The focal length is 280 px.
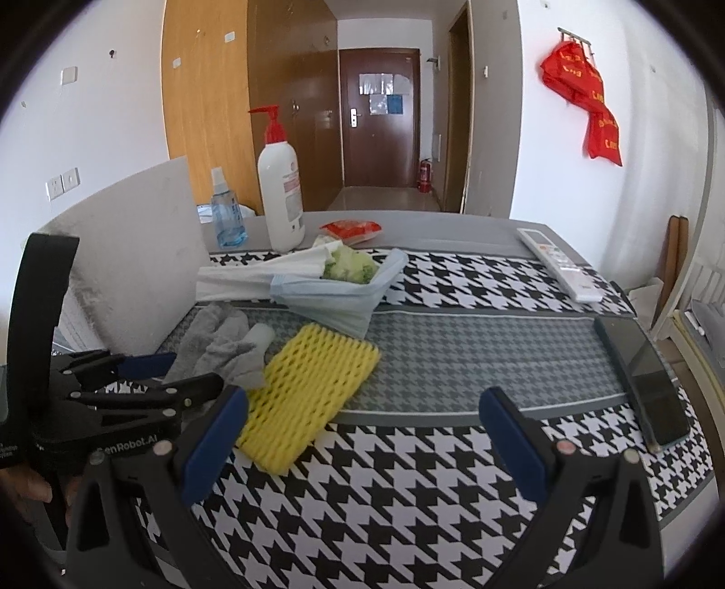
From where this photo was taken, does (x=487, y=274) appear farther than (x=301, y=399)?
Yes

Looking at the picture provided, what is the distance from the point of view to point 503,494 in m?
0.119

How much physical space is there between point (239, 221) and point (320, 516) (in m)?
0.404

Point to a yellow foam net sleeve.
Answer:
[308, 389]

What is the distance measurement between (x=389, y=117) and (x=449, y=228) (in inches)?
137.19

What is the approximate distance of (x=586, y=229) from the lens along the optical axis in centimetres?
109.2

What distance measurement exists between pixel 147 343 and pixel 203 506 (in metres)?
0.163

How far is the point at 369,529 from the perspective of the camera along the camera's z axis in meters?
0.112

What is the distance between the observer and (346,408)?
176mm

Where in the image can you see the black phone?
(642, 376)

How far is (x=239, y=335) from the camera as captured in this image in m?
0.224

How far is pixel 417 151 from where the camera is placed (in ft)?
10.585

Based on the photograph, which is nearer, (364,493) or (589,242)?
(364,493)

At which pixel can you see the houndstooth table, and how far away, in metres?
(408, 461), 0.144 metres

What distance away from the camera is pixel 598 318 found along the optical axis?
8.44 inches

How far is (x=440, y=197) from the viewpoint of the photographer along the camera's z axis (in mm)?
2780

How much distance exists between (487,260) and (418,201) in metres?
2.967

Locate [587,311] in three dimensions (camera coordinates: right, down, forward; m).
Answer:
(0.261, 0.003, 0.245)

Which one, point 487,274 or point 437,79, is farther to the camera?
point 437,79

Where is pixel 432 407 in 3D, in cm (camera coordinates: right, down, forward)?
(4.7, 6.6, 17.4)
